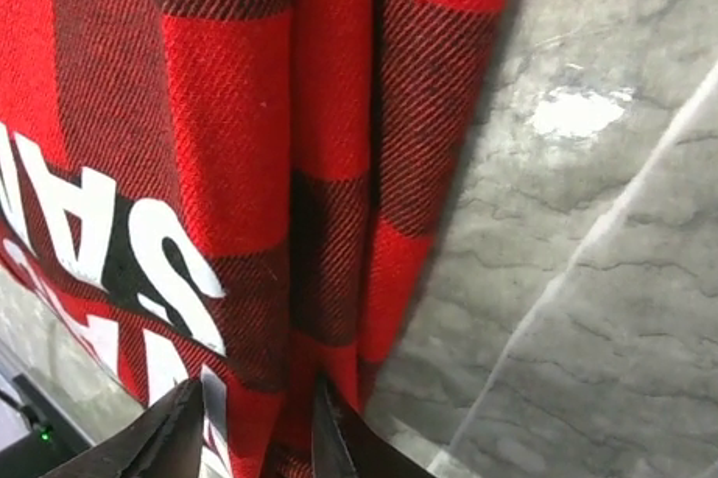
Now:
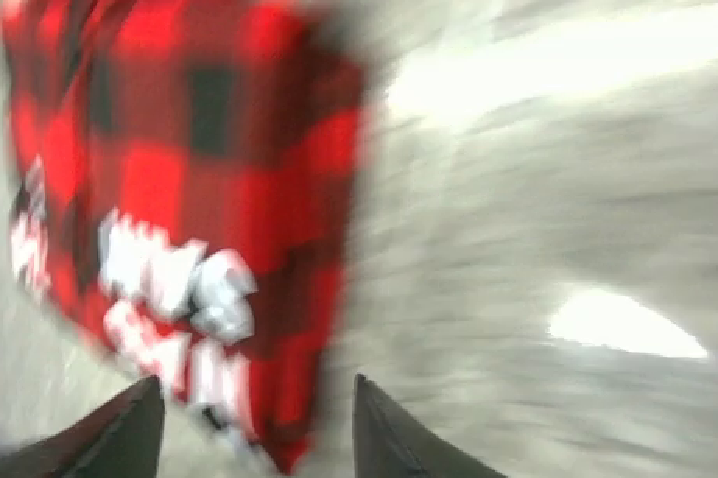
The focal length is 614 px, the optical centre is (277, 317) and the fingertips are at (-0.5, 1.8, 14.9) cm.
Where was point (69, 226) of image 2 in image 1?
out of view
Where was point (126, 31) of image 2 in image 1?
out of view
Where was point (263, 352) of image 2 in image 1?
[260, 379]
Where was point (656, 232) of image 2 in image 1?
out of view
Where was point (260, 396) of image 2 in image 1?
[252, 437]
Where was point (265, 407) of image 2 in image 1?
[261, 453]
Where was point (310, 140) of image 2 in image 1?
out of view
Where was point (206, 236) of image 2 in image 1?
[113, 168]
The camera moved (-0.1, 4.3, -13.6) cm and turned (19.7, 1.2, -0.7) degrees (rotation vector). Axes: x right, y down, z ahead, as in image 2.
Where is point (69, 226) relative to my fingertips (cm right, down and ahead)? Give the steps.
Same point in image 1: out of view, so can't triangulate
Estimated depth: about 33.4 cm
Right of the camera = (x - centre x) * depth / focal length = (69 - 277) * 33.4 / 614 = -11.3 cm
Down from the camera = (y - centre y) * depth / focal length = (226 - 317) * 33.4 / 614 = -5.0 cm
Offset = (right, down, depth) - fingertips = (-11.3, -5.0, 33.4) - (-0.5, 1.8, 14.9) = (-10.8, -6.8, 18.5) cm
Would closing now pinch that exact spot? no
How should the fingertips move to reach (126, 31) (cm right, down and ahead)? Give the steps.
Same point in image 1: out of view, so can't triangulate
Estimated depth: about 25.3 cm
Right of the camera = (x - centre x) * depth / focal length = (126 - 277) * 25.3 / 614 = -6.2 cm
Down from the camera = (y - centre y) * depth / focal length = (31 - 317) * 25.3 / 614 = -11.8 cm
Offset = (right, down, depth) - fingertips = (-6.2, -11.8, 25.3) - (-0.5, 1.8, 14.9) = (-5.7, -13.6, 10.4) cm
Would closing now pinch that exact spot? no
